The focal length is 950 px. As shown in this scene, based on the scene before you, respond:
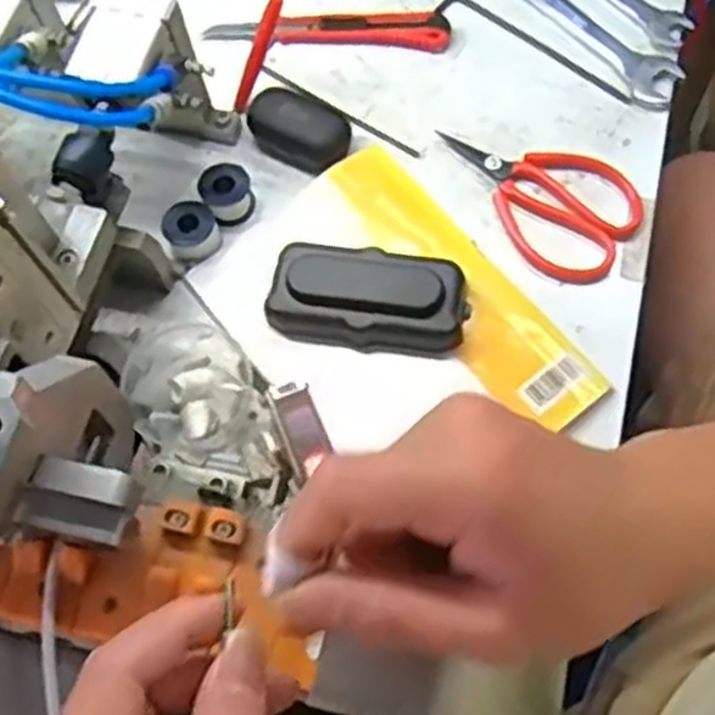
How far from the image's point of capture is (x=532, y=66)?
59.0 centimetres

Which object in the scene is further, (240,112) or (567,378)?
(240,112)

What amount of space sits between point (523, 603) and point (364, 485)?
0.056 metres

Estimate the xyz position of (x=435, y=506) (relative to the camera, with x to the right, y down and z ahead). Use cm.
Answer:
(2.2, 4.1, 26.6)

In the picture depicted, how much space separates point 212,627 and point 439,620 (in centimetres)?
6.8

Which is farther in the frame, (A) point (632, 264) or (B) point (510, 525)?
(A) point (632, 264)

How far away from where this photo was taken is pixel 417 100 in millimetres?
583

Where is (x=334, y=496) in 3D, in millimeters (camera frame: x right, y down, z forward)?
(-6, 38, 267)

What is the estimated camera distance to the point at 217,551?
1.178 ft

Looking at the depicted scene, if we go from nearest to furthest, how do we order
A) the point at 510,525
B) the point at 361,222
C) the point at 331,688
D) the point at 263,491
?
the point at 510,525 → the point at 331,688 → the point at 263,491 → the point at 361,222

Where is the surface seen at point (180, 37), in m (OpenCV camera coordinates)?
(-0.092, -0.169, 0.501)

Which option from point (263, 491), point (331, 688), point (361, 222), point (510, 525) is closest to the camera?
point (510, 525)

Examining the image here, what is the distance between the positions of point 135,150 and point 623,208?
29.7 centimetres

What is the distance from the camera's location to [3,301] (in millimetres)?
373

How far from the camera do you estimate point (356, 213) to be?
1.845 ft

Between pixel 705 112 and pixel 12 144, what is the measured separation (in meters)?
0.882

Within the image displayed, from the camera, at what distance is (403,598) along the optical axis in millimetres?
271

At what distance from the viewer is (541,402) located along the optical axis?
1.655 ft

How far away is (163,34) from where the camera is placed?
49.2cm

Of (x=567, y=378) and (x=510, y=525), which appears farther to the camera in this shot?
(x=567, y=378)

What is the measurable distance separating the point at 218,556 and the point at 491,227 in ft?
0.902

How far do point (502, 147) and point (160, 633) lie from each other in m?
0.388

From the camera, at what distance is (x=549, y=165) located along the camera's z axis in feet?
1.833
